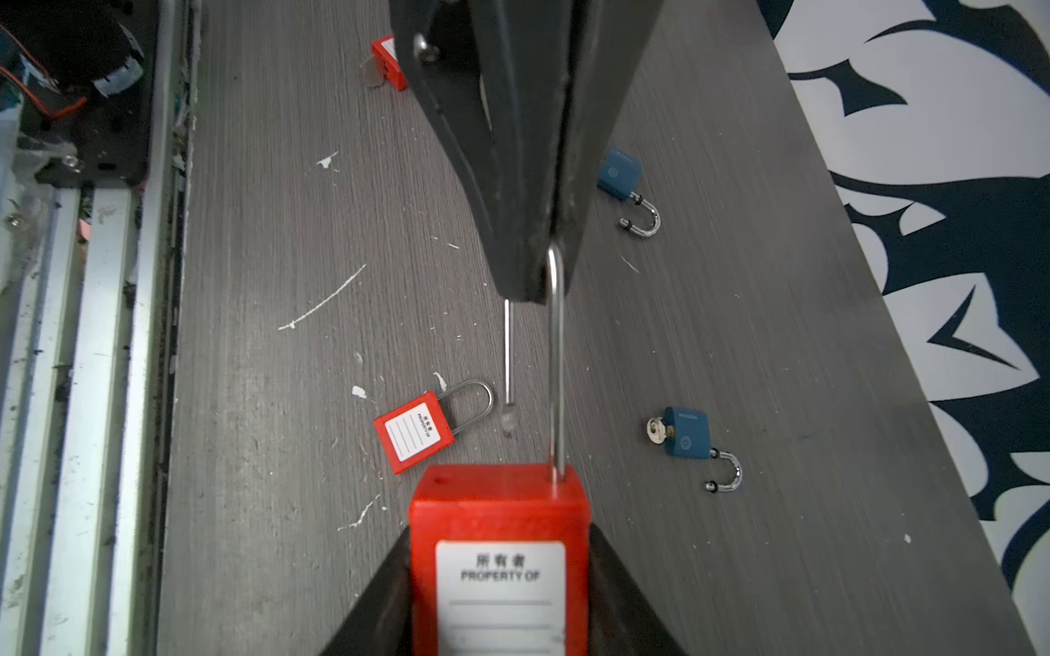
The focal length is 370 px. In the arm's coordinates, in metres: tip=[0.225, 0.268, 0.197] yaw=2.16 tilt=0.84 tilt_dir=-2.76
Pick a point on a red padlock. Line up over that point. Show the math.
Red padlock: at (499, 545)
Going straight down, the gripper lands at: (497, 540)
Gap right in the picture ≈ -0.005 m
Gap up in the picture ≈ 0.002 m
Picture right, in the arm's axes = (cos(yaw), sin(yaw)) = (cos(2.16), sin(2.16)) = (-0.556, 0.831)
Picture up, in the arm's axes = (-sin(yaw), cos(yaw)) = (-0.831, -0.556)
Move = gap right × picture right + gap up × picture up = -0.005 × (-0.556, 0.831) + 0.002 × (-0.831, -0.556) = (0.001, -0.005) m
Goal = tip + move = (0.225, 0.268) + (0.001, -0.005) = (0.226, 0.263) m
Distance to move = √(0.001² + (-0.005)²) = 0.005 m
Lined up before moving (within 0.02 m)? 0.005 < 0.02, so yes
